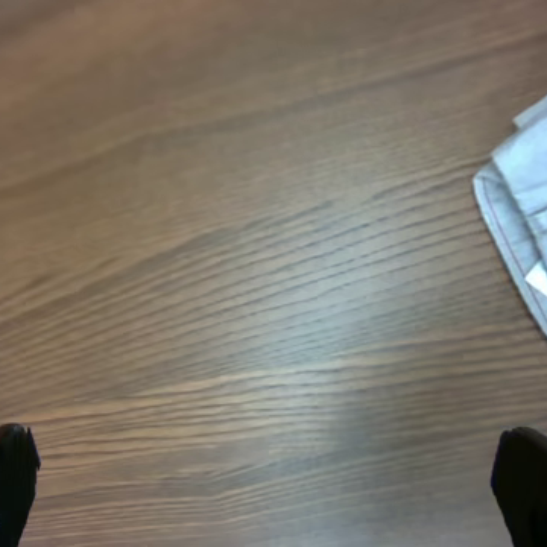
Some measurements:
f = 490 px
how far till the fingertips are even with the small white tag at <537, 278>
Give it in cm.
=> Approximately 23.5 centimetres.
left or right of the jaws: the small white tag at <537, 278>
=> Right, judging by the image.
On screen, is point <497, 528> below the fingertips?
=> Yes.
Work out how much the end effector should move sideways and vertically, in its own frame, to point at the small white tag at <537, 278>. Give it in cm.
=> Go 18.6 centimetres right and 7.4 centimetres down.
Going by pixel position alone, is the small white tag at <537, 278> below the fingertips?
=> No.
